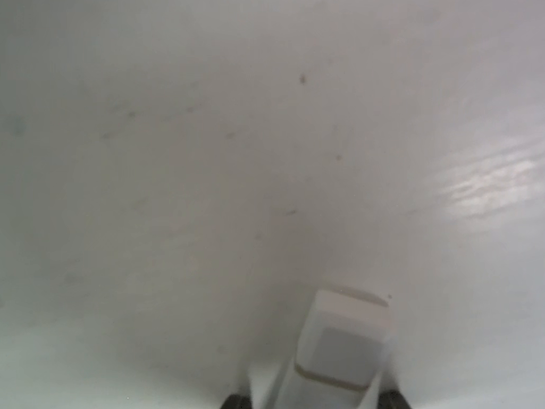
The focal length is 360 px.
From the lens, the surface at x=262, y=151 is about 6 centimeters away.
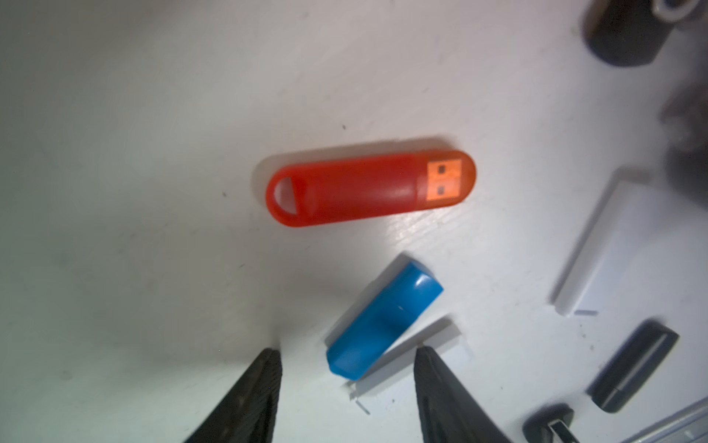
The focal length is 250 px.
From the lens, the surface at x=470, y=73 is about 7 centimeters away.
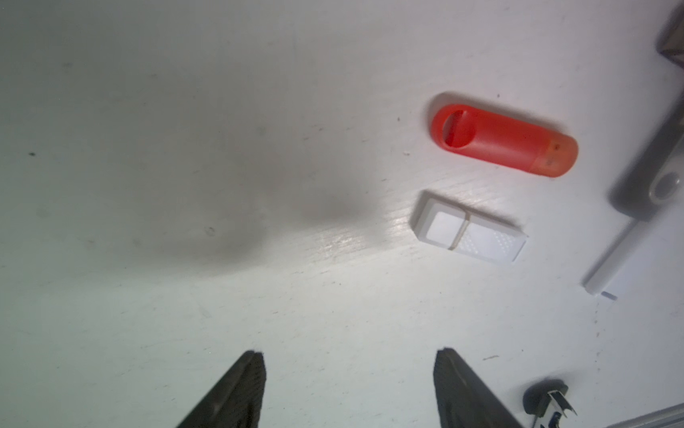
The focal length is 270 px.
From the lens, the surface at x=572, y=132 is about 11 centimeters away.
